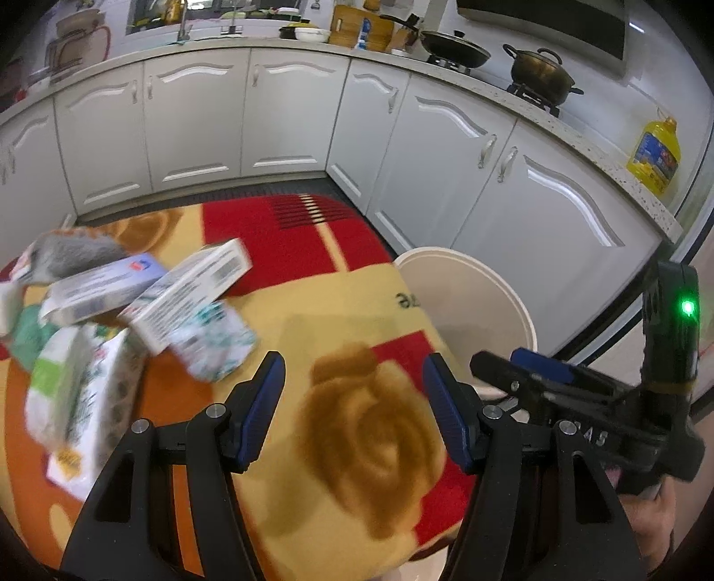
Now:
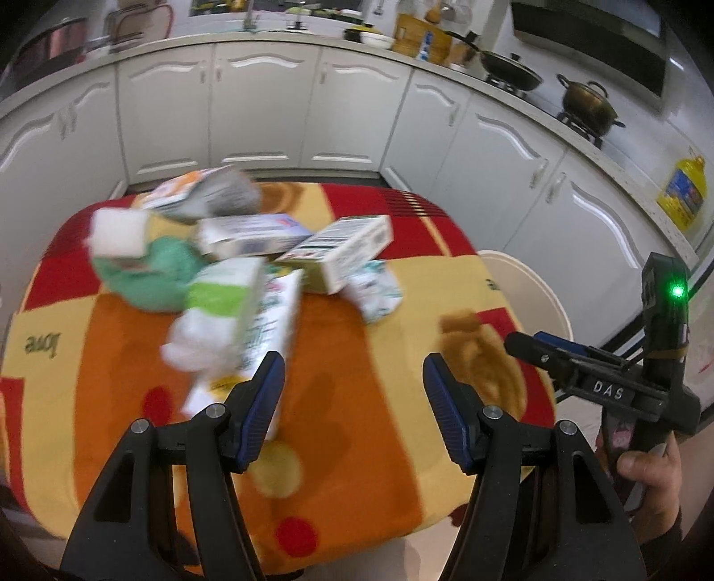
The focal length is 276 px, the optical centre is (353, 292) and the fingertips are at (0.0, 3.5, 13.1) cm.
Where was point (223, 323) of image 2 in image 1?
[45, 404]
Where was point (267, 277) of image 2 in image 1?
[97, 342]
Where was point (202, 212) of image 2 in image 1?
[49, 277]
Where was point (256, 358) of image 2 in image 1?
[82, 433]
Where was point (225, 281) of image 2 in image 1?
[48, 357]
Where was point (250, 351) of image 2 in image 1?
[78, 426]
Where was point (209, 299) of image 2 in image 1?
[39, 377]
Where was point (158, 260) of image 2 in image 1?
[21, 333]
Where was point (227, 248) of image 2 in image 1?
[60, 317]
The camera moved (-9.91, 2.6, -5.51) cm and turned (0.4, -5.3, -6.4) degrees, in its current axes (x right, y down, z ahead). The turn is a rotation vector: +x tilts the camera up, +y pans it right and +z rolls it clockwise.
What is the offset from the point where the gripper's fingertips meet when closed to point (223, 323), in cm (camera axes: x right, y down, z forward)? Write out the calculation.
Same point in image 1: (45, 404)
Lens distortion: too large to triangulate
Depth by eye ≈ 13.5 cm
Right of the camera ≈ -7.0 cm
Down from the camera ≈ 1.7 cm
From the fingertips = (right, down, depth) - fingertips = (-7.0, 1.7, 13.5) - (0.0, 3.5, 13.1) = (-7.0, -1.8, 0.4) cm
Between the fingers? no
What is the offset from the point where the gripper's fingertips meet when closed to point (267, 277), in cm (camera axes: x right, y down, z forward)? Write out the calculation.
Same point in image 1: (97, 342)
Lens distortion: too large to triangulate
Depth by eye ≈ 18.9 cm
Right of the camera ≈ -6.1 cm
Down from the camera ≈ -1.1 cm
From the fingertips = (right, down, depth) - fingertips = (-6.1, -1.1, 18.9) - (0.0, 3.5, 13.1) = (-6.1, -4.6, 5.8) cm
Between the fingers? no
